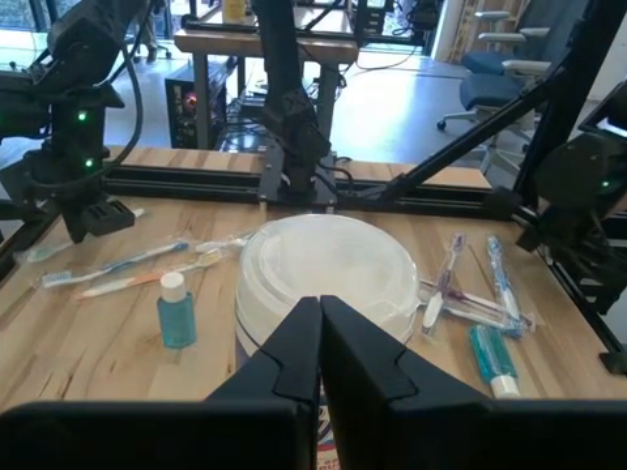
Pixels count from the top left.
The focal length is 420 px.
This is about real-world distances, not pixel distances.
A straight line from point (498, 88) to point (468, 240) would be 201.5 centimeters long.
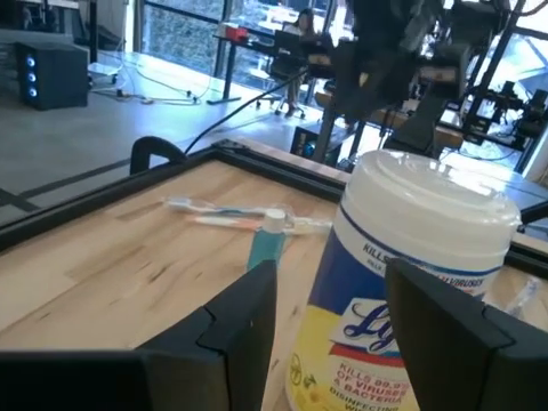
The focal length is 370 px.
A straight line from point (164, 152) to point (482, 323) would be 65.0 centimeters long.
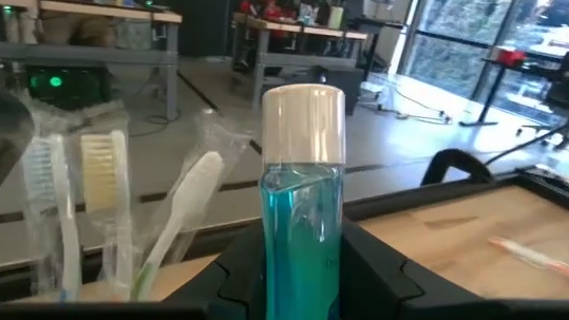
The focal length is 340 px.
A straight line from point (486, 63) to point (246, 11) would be 299.5 centimeters long.
